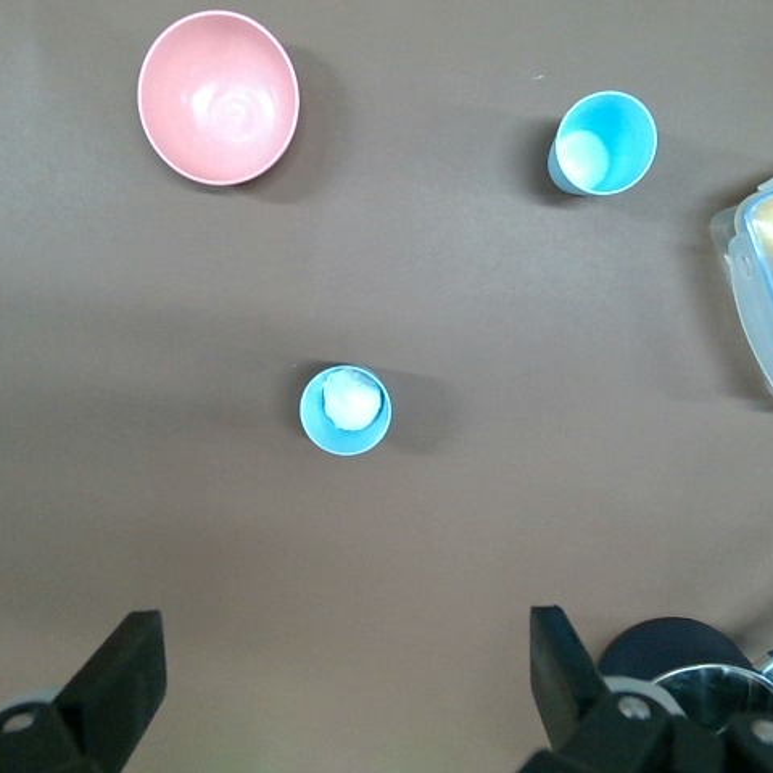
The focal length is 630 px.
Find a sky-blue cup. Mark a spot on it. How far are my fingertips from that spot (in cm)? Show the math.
Where the fingertips would meet: at (349, 615), depth ~ 16.4 cm
Sky-blue cup: at (606, 140), depth ~ 53.7 cm
Ahead = object depth - fingertip depth = 53.7 - 16.4 = 37.3 cm
Right of the fingertips ~ 19.8 cm
Down from the fingertips ~ -27.5 cm
Distance = sqrt(ahead**2 + right**2 + down**2) = sqrt(37.3**2 + 19.8**2 + (-27.5)**2) = 50.4 cm
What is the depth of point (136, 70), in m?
0.56
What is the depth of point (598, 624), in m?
0.64
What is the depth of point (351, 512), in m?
0.63
